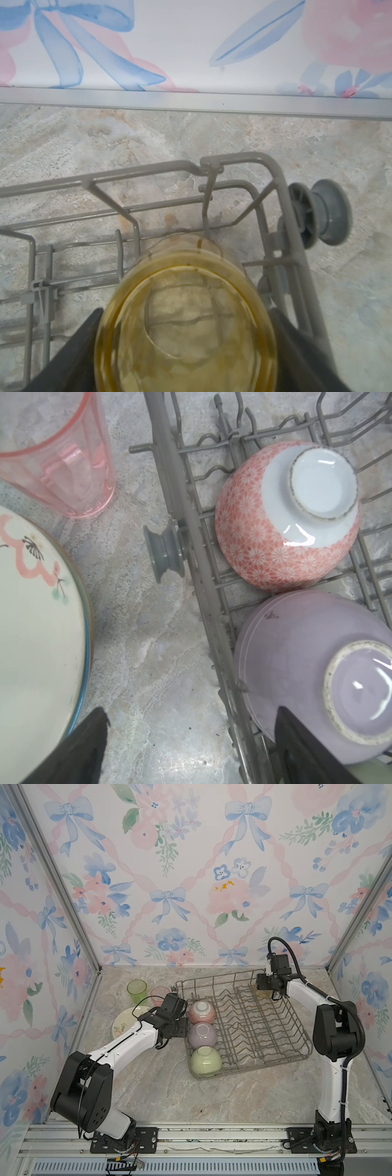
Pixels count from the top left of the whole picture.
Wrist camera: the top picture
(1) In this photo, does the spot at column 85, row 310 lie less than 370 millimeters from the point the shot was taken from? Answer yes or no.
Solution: yes
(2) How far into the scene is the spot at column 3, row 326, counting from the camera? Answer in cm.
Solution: 16 centimeters
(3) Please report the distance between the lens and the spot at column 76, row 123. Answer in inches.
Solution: 8 inches
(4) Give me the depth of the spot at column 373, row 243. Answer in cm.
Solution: 19 centimeters
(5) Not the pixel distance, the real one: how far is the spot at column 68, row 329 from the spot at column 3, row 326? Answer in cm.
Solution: 5 centimeters
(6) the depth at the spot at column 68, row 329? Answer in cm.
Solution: 16 centimeters
